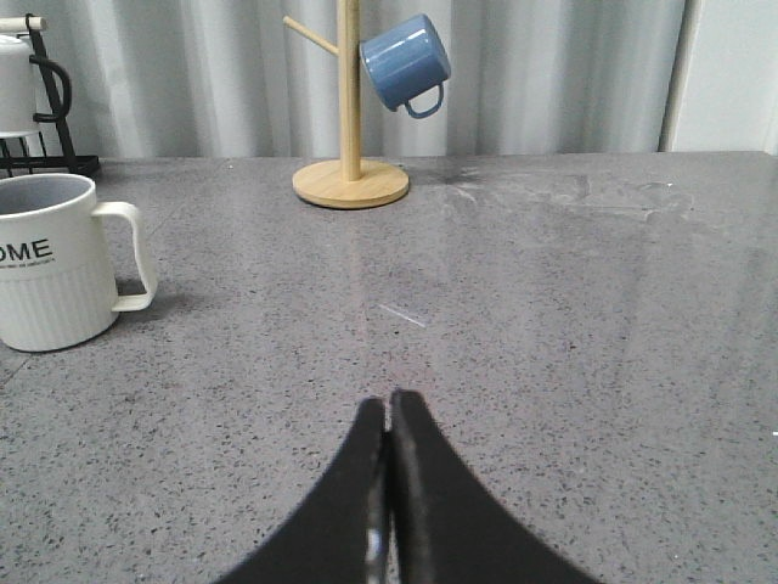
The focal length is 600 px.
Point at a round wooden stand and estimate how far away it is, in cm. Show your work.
Pixel: (320, 185)
Opposite edges: (293, 186), (408, 182)
Size in the image = sqrt((408 - 293)^2 + (186 - 182)^2) = 115 px
True size ≈ 12.3 cm
Depth = focal length * true size / size in the image = 600 * 12.3 / 115 = 64.2 cm
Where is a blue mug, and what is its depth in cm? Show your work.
Pixel: (406, 60)
Opposite edges: (376, 88), (445, 54)
Size in the image = sqrt((445 - 376)^2 + (88 - 54)^2) = 77 px
True size ≈ 7.3 cm
Depth = focal length * true size / size in the image = 600 * 7.3 / 77 = 56.9 cm
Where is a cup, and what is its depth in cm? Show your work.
Pixel: (61, 298)
Opposite edges: (78, 175), (78, 342)
Size in the image = 342 - 175 = 167 px
True size ≈ 11.0 cm
Depth = focal length * true size / size in the image = 600 * 11.0 / 167 = 39.5 cm
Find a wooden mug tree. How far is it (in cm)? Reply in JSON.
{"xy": [353, 181], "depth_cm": 64.8}
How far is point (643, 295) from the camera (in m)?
0.445
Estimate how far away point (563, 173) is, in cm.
70.6
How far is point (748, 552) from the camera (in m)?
0.252
